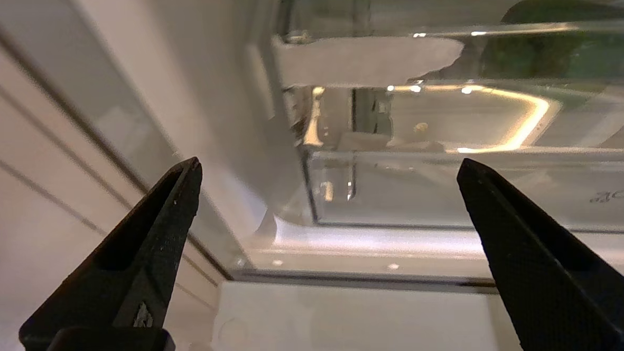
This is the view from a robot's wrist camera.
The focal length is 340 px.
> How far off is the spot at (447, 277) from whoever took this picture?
Its depth is about 26.0cm.
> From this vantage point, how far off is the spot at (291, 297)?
It's 26.4cm away.
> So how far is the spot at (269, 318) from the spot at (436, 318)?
Around 12.3cm.
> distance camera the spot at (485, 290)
Estimated at 26.1cm.
